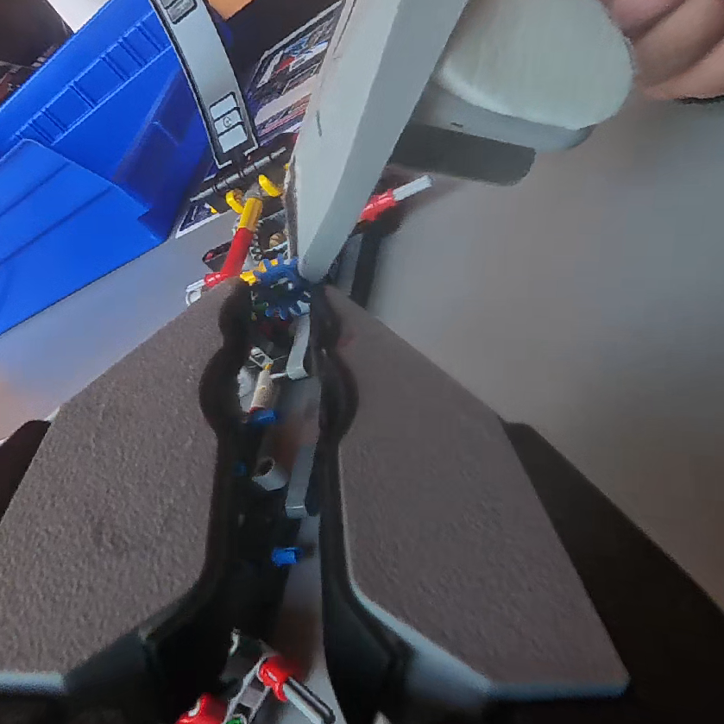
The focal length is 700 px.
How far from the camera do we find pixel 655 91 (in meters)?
0.195

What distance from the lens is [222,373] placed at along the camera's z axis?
104 mm

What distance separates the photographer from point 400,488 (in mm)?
86

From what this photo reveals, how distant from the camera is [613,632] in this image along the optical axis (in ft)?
0.236

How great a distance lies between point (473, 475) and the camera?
0.089 metres

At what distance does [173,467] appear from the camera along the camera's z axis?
0.085m

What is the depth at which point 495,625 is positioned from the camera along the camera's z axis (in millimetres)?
71

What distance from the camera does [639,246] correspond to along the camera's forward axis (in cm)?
20.2
